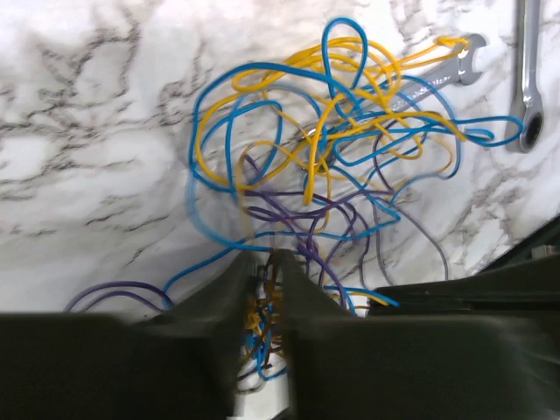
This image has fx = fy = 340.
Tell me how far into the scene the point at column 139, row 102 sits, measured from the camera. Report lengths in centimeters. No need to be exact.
about 12 cm
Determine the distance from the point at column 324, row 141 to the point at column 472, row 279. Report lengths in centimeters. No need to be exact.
about 9 cm
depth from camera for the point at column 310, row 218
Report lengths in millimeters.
about 184 mm
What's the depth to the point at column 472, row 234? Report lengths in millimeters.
about 286 mm
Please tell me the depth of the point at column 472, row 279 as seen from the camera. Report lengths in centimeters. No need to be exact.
about 14 cm
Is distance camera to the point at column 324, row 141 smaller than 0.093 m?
no
